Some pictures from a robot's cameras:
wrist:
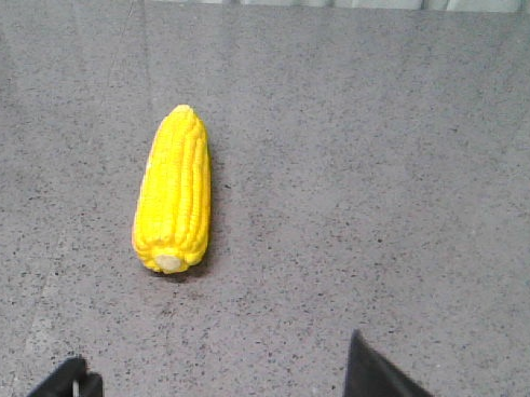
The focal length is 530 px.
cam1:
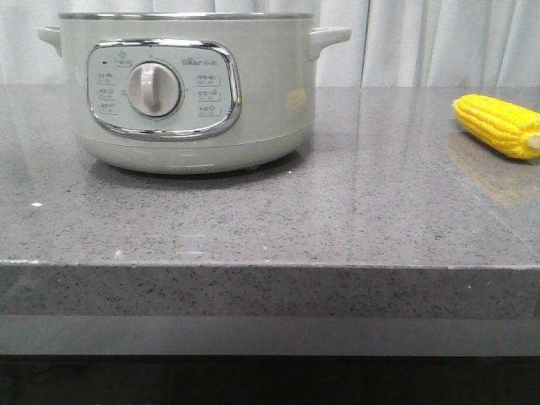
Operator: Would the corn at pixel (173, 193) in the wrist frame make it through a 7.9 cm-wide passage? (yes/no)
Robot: Yes.
